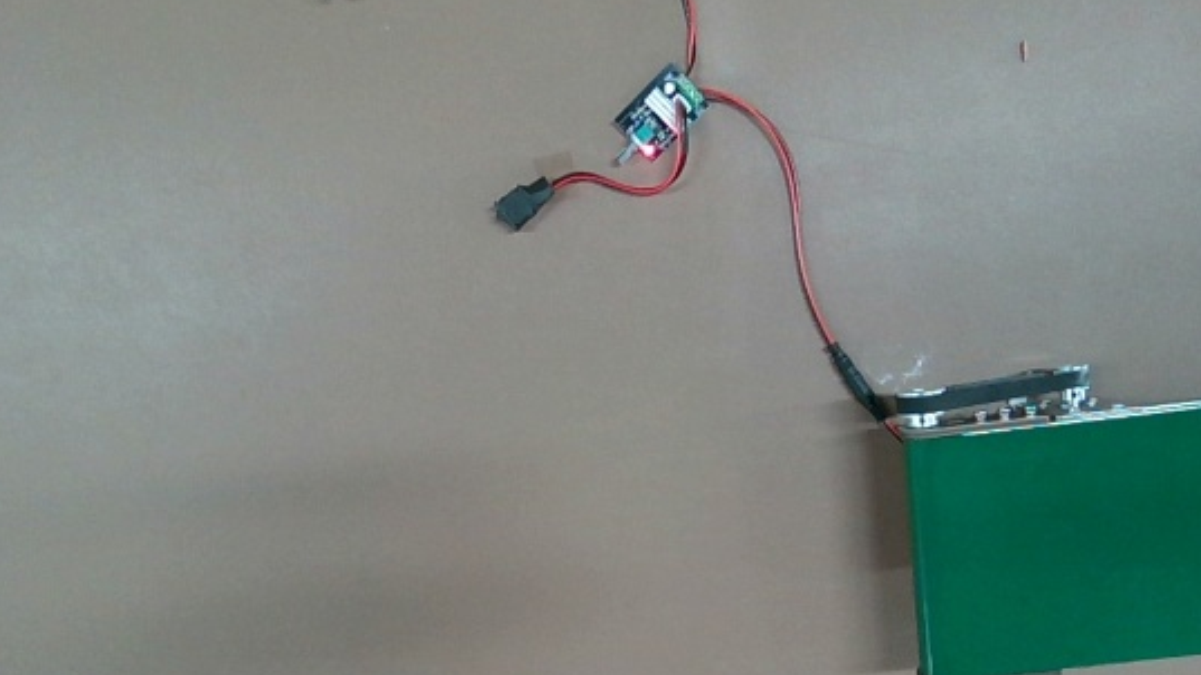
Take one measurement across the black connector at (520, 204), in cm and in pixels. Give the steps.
Physical size ~ 3.6 cm
Opposite edges: (504, 221), (545, 180)
Size in the image = sqrt((545 - 504)**2 + (221 - 180)**2) = 58 px
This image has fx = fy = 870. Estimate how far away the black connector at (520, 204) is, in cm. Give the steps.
Depth = focal length * physical size / size in the image = 870 * 3.6 / 58 = 54.0 cm
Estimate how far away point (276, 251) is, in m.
0.564
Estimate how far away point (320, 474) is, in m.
0.585
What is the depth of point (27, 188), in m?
0.564
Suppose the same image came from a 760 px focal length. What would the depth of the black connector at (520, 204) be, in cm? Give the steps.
Depth = focal length * physical size / size in the image = 760 * 3.6 / 58 = 47.2 cm
